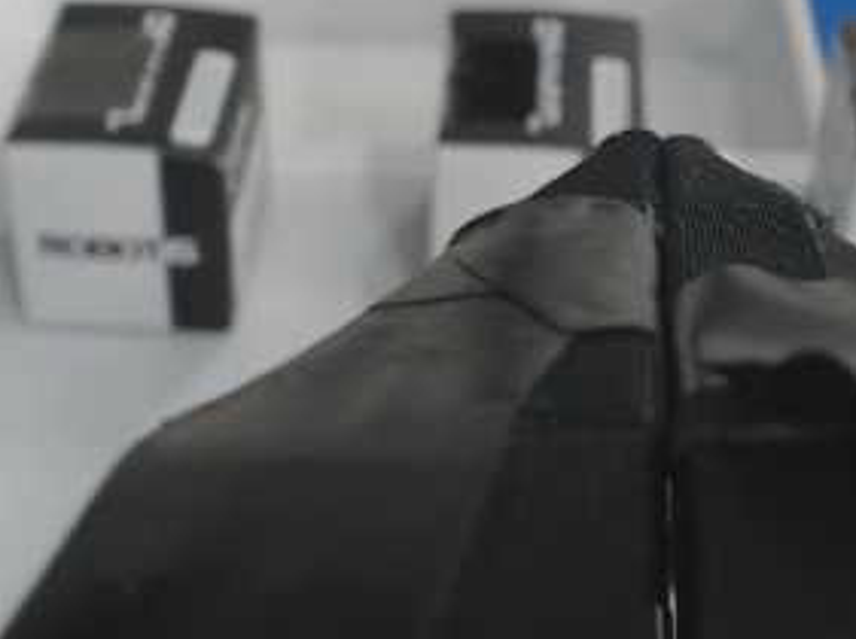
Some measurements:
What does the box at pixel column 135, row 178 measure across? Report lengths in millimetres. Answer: ~61 millimetres
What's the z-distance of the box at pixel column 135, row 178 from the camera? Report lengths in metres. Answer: ~0.428 metres
